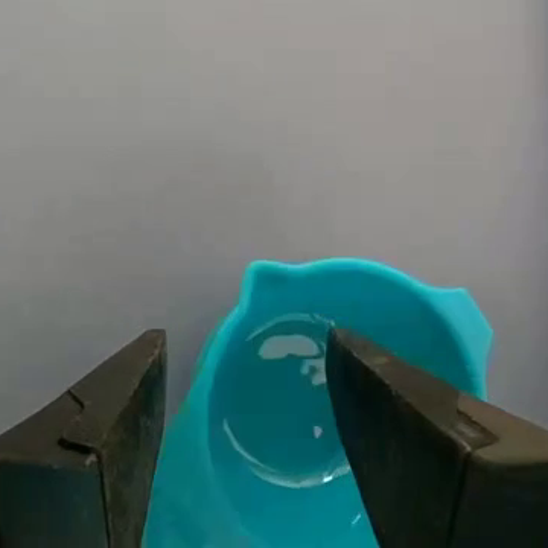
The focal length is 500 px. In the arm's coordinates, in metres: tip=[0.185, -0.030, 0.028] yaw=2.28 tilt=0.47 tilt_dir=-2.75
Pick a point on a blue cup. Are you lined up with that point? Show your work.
Blue cup: pixel (253, 480)
Where the gripper would land: (229, 348)
Offset right in the image ~ 0.006 m
Offset up in the image ~ -0.035 m
Image right, in the arm's axes = (cos(yaw), sin(yaw)) = (cos(2.28), sin(2.28)) = (-0.651, 0.759)
Image up, in the arm's axes = (-sin(yaw), cos(yaw)) = (-0.759, -0.651)
Move = offset right * image right + offset up * image up = 0.006 * (-0.651, 0.759) + (-0.035) * (-0.759, -0.651) = (0.023, 0.027) m
Goal = tip + move = (0.185, -0.030) + (0.023, 0.027) = (0.208, -0.003) m
Distance to move = sqrt(0.023**2 + 0.027**2) = 0.035 m
Lined up (within 0.02 m)? 0.035 >= 0.02, so no
